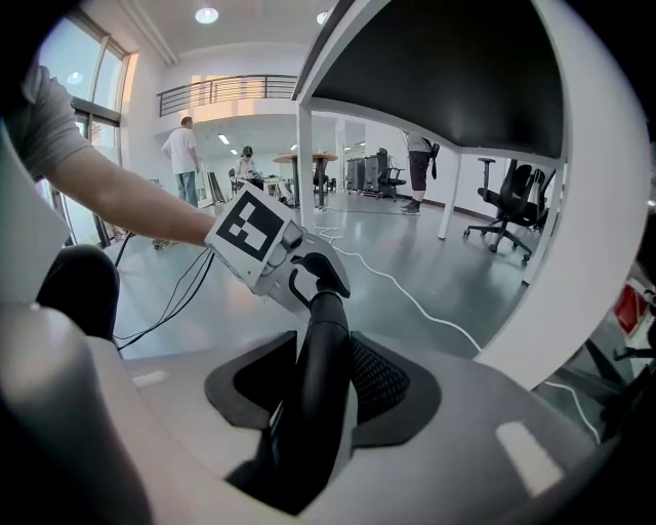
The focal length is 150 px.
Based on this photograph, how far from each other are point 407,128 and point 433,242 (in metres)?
0.819

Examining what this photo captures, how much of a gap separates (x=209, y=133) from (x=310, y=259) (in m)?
6.388

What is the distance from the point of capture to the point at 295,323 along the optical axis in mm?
460

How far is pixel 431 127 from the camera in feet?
2.024

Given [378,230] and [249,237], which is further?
[378,230]

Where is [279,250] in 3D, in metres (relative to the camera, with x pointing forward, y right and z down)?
(0.199, -0.059, -0.009)

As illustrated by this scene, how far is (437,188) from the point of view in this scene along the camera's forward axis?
2942 mm

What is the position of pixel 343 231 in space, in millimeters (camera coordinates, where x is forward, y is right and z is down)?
(1238, 159, -210)

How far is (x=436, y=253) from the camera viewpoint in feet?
2.896

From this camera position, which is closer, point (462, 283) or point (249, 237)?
point (249, 237)

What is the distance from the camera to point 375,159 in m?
3.340

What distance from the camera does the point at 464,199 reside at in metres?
2.462

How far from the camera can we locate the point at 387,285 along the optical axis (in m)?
0.615

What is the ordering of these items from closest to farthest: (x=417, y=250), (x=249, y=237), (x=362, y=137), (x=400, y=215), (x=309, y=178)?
(x=249, y=237), (x=309, y=178), (x=417, y=250), (x=400, y=215), (x=362, y=137)

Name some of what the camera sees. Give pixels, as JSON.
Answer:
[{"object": "railed mezzanine", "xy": [220, 92]}]

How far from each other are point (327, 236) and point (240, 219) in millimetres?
989

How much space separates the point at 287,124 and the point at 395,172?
12.534 feet

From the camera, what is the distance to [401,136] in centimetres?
327.9
